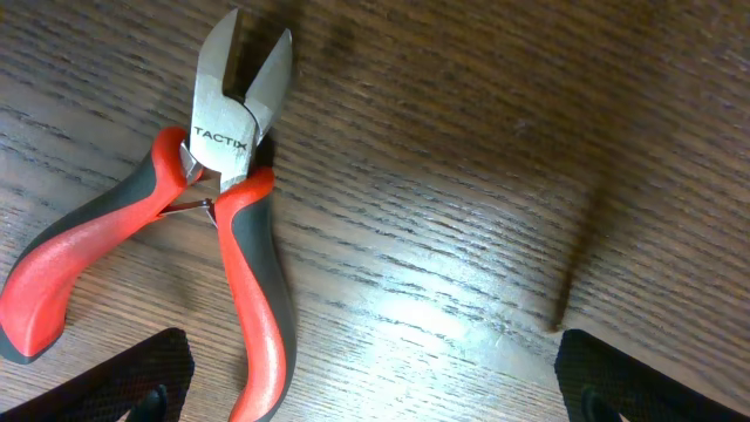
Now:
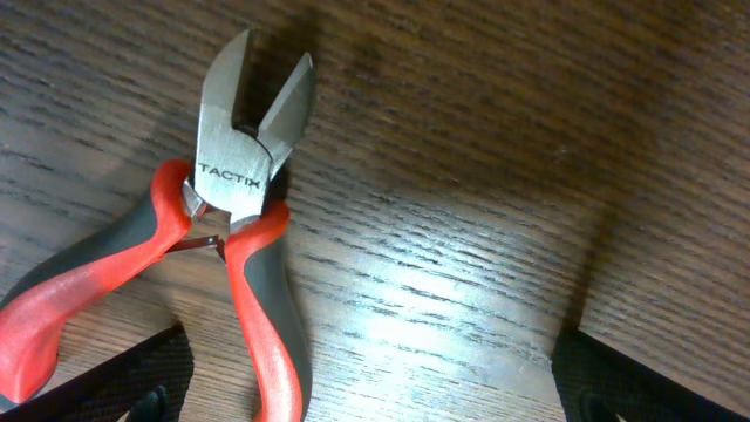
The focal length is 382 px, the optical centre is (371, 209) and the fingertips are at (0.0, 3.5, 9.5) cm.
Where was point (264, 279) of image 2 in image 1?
[251, 237]
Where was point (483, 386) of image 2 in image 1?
[461, 360]
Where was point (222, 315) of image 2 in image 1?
[215, 282]
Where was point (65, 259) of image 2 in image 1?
[75, 217]
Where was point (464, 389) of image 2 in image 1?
[443, 364]
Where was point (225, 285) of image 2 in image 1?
[217, 249]
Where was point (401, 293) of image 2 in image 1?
[380, 262]
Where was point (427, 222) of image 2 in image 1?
[401, 191]
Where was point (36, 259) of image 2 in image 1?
[50, 223]
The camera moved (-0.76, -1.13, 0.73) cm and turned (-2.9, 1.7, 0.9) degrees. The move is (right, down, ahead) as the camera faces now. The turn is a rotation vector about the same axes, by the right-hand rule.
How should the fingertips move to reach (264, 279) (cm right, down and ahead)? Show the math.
In image 1: (251, 237)
Lens distortion: small
Without the rotation = (251, 237) rotated by (2.9, -1.7, -0.9) degrees = (239, 220)
Shift in y = 220 − 279 = -59 px
Pixels from centre = 220 − 209 = 11 px
Depth = (focal length × move down − pixels from centre × move ahead) / shift = (382 × (-1.13) − 11 × 0.73) / (-59) = (-431.66 − 8.03) / (-59) = -439.69 / (-59) = 7.5 cm
Right of the camera = (x − centre x) × depth / focal length = (264 − 371) × 7.5 / 382 = -2.1 cm
Down from the camera = (y − centre y) × depth / focal length = (279 − 209) × 7.5 / 382 = 1.4 cm
From the fingertips = (right, down, depth) − fingertips = (-2.1, 1.4, 7.5) − (0.0, 3.5, 9.5) = (-2.1, -2.1, -2.0) cm
Between the fingers? no
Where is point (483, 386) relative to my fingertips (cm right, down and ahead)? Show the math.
In image 1: (461, 360)
Lens distortion: small
Without the rotation = (461, 360) rotated by (2.9, -1.7, -0.9) degrees = (450, 336)
Shift in y = 336 − 386 = -50 px
Pixels from centre = 336 − 209 = 127 px
Depth = (focal length × move down − pixels from centre × move ahead) / shift = (382 × (-1.13) − 127 × 0.73) / (-50) = (-431.66 − 92.71) / (-50) = -524.37 / (-50) = 10.5 cm
Right of the camera = (x − centre x) × depth / focal length = (483 − 371) × 10.5 / 382 = 3.1 cm
Down from the camera = (y − centre y) × depth / focal length = (386 − 209) × 10.5 / 382 = 4.9 cm
From the fingertips = (right, down, depth) − fingertips = (3.1, 4.9, 10.5) − (0.0, 3.5, 9.5) = (3.1, 1.4, 1.0) cm
Between the fingers? maybe
